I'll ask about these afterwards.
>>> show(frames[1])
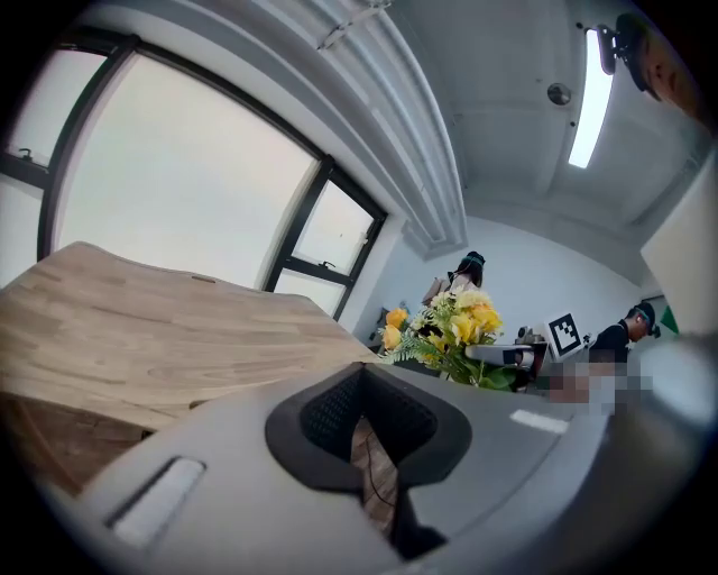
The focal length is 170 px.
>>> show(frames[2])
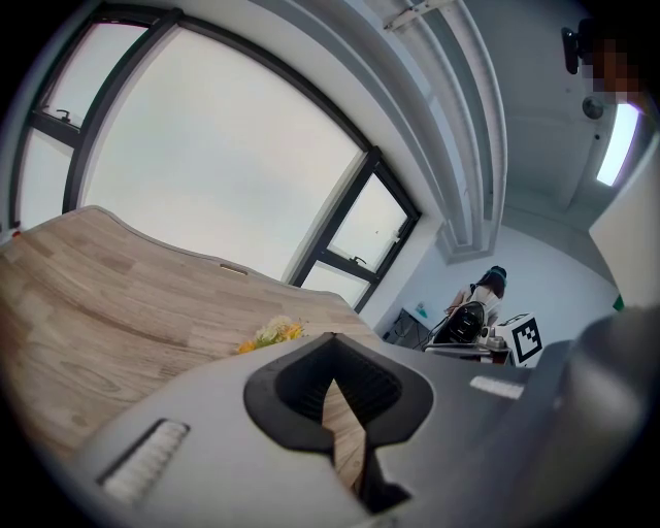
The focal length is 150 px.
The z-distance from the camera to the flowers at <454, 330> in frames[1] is 22 centimeters.
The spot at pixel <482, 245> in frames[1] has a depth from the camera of 202 centimeters.
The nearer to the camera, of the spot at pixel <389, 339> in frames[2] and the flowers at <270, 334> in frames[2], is the flowers at <270, 334> in frames[2].
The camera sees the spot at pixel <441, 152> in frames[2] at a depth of 87 centimeters.
